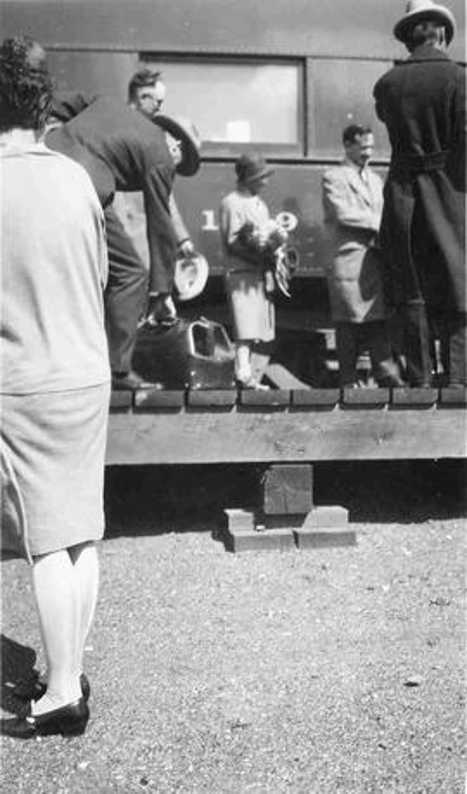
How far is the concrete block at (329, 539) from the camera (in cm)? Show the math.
Edges: (295, 540), (356, 536)
Actual size ~ 26.5 cm
Size in pixels = sqrt((356 - 295)**2 + (540 - 536)**2) = 61 px
Focal length ~ 1120 px
Depth = focal length * actual size / size in pixels = 1120 * 26.5 / 61 = 486.6 cm
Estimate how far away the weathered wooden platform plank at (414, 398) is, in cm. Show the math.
Edges: (391, 397), (437, 398)
Actual size ~ 20.1 cm
Size in pixels = sqrt((437 - 391)**2 + (398 - 397)**2) = 46 px
Depth = focal length * actual size / size in pixels = 1120 * 20.1 / 46 = 489.4 cm
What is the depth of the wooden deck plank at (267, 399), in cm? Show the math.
Edges: (238, 399), (290, 399)
Actual size ~ 22.1 cm
Size in pixels = 290 - 238 = 52 px
Depth = focal length * actual size / size in pixels = 1120 * 22.1 / 52 = 476.0 cm
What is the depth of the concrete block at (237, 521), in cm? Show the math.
Edges: (227, 521), (254, 521)
Actual size ~ 11.8 cm
Size in pixels = 254 - 227 = 27 px
Depth = focal length * actual size / size in pixels = 1120 * 11.8 / 27 = 489.5 cm
